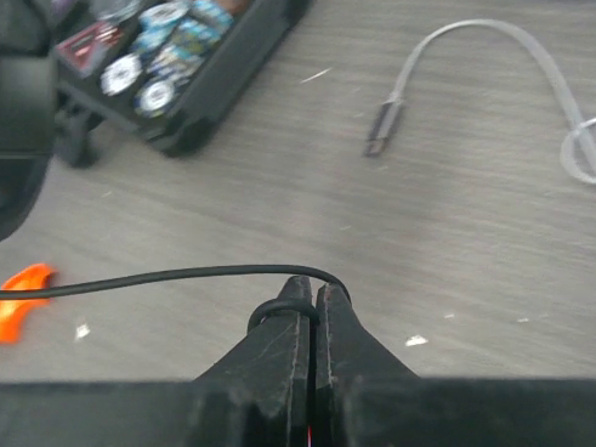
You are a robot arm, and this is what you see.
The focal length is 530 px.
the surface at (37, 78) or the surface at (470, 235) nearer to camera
surface at (37, 78)
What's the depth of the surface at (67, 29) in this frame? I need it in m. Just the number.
0.539
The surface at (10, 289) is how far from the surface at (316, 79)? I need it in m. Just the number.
0.327
